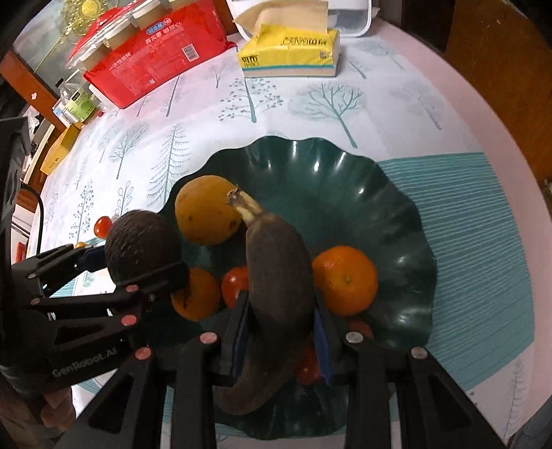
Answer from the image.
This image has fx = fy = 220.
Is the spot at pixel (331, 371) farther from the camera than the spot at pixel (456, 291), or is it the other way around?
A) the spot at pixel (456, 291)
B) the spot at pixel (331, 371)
A
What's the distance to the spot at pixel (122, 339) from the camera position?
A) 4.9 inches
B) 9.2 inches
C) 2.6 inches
C
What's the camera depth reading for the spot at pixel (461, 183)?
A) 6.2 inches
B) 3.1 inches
A
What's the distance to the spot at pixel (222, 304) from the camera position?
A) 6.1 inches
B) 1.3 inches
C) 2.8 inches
A
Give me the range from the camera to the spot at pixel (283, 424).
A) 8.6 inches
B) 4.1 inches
B
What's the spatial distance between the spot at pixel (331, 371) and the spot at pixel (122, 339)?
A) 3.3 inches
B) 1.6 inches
A
